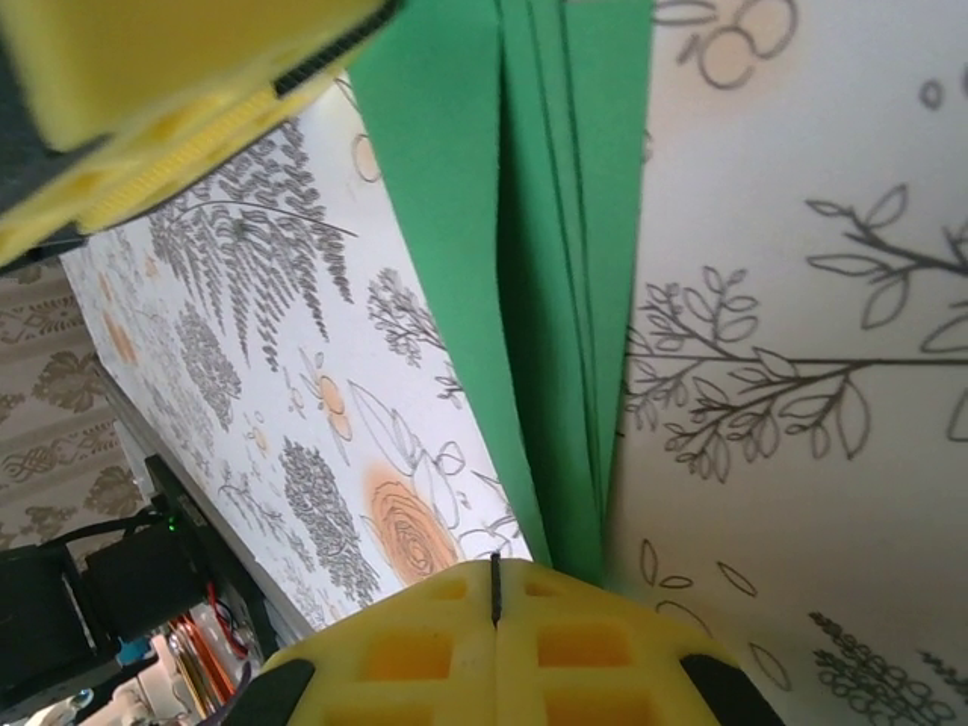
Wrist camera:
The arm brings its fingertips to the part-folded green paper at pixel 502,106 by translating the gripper zero millimetres right, seventy millimetres up and two millimetres forward.
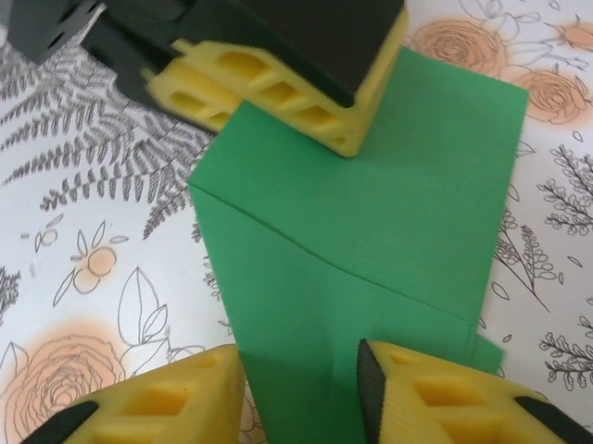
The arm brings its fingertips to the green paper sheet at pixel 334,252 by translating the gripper ten millimetres right, fifteen millimetres up and twenty-nine millimetres forward.
